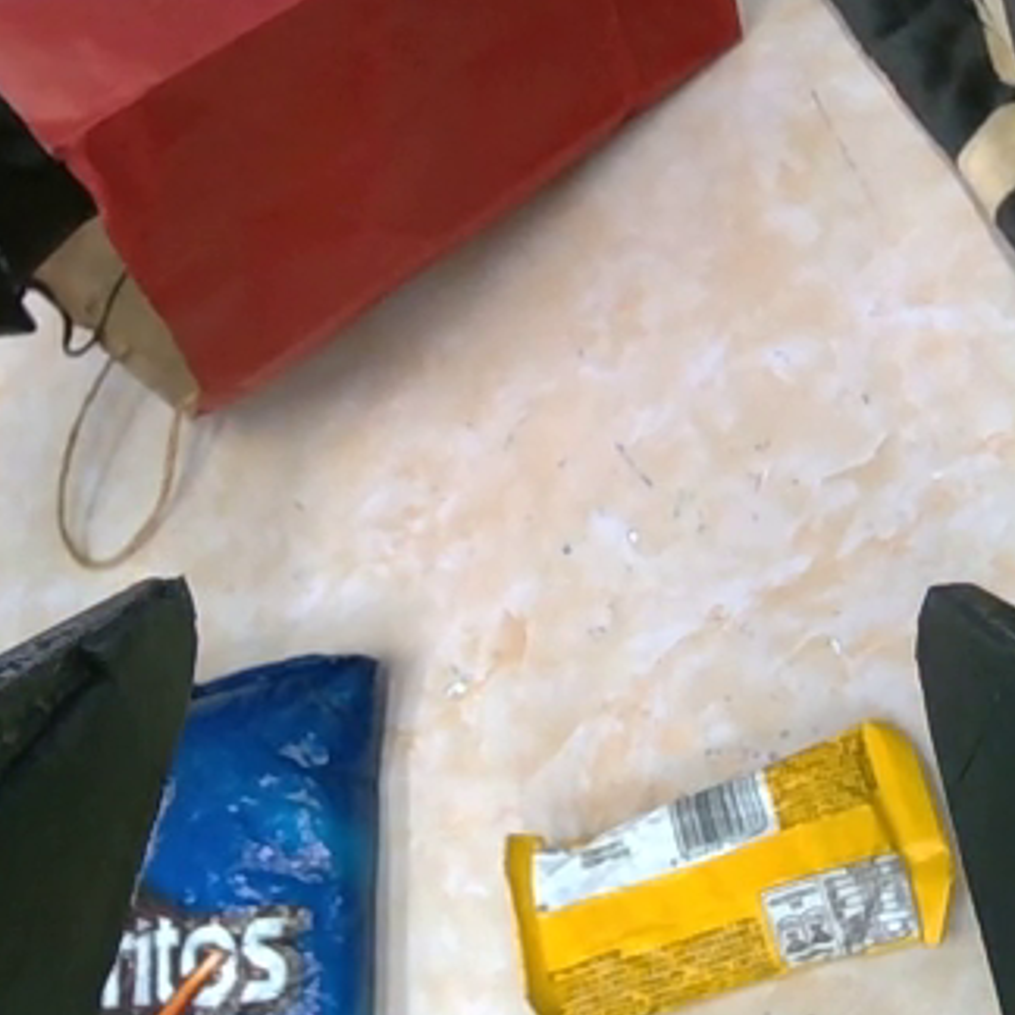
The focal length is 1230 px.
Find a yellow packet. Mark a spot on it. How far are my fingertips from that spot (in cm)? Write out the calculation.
Where the fingertips would meet: at (554, 606), depth ~ 14.9 cm
Yellow packet: at (812, 859), depth ~ 34.0 cm
Ahead = object depth - fingertip depth = 34.0 - 14.9 = 19.1 cm
Right of the fingertips ~ 6.7 cm
Down from the fingertips ~ 9.7 cm
Distance = sqrt(ahead**2 + right**2 + down**2) = sqrt(19.1**2 + 6.7**2 + 9.7**2) = 22.4 cm
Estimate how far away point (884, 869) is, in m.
0.334
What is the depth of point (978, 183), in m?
0.415
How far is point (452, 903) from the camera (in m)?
0.404
